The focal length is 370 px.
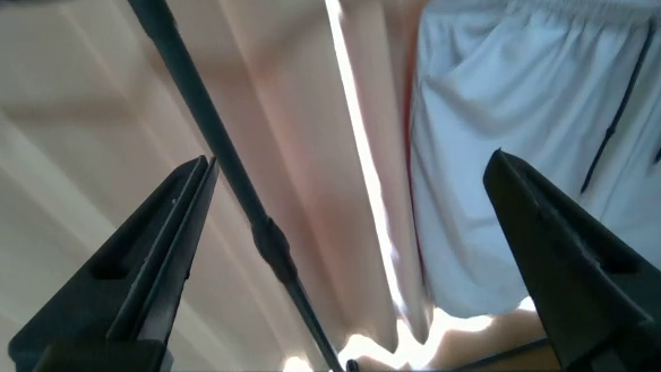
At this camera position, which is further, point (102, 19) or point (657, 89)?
point (102, 19)

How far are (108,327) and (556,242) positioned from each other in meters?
0.126

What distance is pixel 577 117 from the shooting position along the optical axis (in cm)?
41.2

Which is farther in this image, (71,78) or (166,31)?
(71,78)

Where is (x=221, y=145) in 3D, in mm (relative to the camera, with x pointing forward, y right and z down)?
(312, -93, -35)

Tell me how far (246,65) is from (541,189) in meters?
0.451

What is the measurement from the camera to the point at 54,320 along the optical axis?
0.086 metres

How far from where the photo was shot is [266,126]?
57.4 centimetres

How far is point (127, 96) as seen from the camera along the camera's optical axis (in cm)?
49.0

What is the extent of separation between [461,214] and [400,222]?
12.9cm

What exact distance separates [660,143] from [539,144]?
0.112m

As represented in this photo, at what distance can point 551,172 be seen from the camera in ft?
1.555

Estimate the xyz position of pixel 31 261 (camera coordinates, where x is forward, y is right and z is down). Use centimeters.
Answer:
(58.9, -48.8, 12.4)

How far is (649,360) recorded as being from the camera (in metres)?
0.086

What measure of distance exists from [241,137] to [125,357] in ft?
1.587

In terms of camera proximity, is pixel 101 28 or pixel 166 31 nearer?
pixel 166 31

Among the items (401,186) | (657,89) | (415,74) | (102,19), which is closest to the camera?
(657,89)

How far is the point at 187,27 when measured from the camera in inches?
16.60

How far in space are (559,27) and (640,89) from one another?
0.313 ft

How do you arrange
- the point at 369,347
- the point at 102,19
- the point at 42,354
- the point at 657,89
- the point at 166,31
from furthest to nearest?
the point at 369,347 > the point at 102,19 > the point at 657,89 > the point at 166,31 > the point at 42,354

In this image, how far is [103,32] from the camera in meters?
0.421

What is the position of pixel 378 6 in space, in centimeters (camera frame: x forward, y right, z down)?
(40.6, 5.2, -19.8)

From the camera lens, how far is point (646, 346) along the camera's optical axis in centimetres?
8.6
